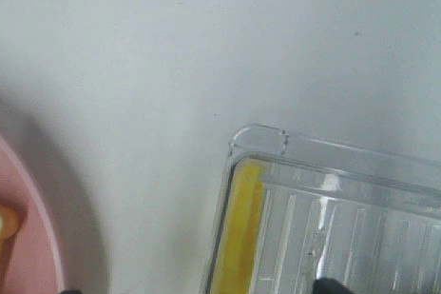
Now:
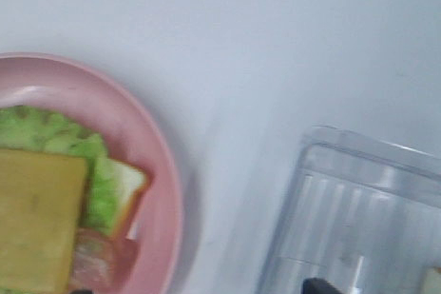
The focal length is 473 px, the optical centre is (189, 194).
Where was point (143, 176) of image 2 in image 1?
[0, 218]
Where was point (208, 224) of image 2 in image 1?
[116, 269]
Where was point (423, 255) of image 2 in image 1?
[410, 282]
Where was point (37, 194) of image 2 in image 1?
out of view
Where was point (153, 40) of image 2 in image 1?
[8, 5]
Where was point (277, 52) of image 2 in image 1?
[192, 12]
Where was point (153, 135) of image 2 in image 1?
[9, 157]
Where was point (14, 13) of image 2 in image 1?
out of view
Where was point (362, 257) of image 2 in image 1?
hidden
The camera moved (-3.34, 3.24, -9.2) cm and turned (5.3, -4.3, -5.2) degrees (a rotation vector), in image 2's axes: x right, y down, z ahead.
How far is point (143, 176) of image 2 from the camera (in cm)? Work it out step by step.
Same point in image 1: (0, 218)
Lens distortion: small
Corrected for the turn = (0, 218) rotated by (-5.3, 4.3, 5.2) degrees = (36, 246)
Disparity in x = 36 - 143 = -107 px
Pixels from centre = 36 - 189 = -153 px
Depth = (focal length * move right - pixels from centre * move ahead) / disparity = (473 * (-3.34) - (-153) * (-9.2)) / (-107) = (-1579.82 - 1407.6) / (-107) = -2987.42 / (-107) = 27.9 cm
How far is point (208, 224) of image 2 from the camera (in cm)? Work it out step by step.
Same point in image 1: (116, 269)
Lens distortion: small
Corrected for the turn = (116, 269) rotated by (-5.3, 4.3, 5.2) degrees = (142, 308)
Disparity in y = 308 - 224 = 84 px
Pixels from centre = 308 - 194 = 114 px
Depth = (focal length * move down - pixels from centre * move ahead) / disparity = (473 * 3.24 - 114 * (-9.2)) / 84 = (1532.52 - (-1048.8)) / 84 = 2581.32 / 84 = 30.7 cm
